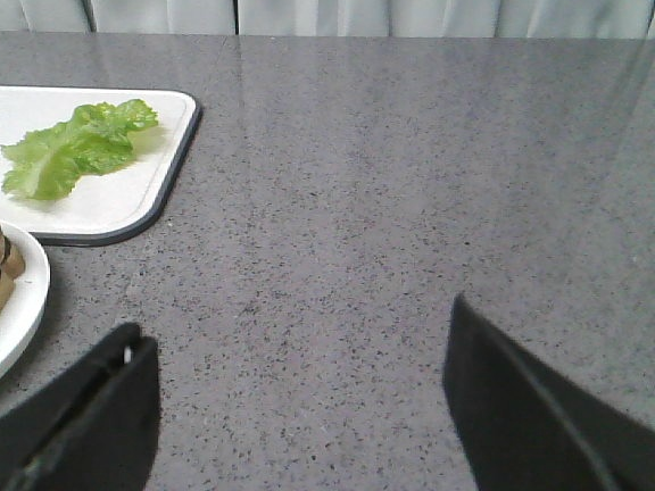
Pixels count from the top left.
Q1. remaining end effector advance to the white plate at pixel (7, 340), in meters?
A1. 0.186

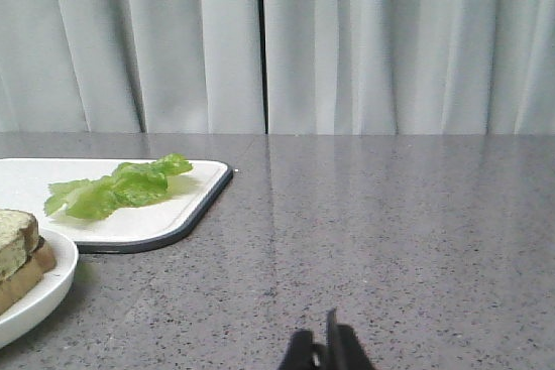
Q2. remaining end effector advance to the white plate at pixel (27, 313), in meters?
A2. 0.141

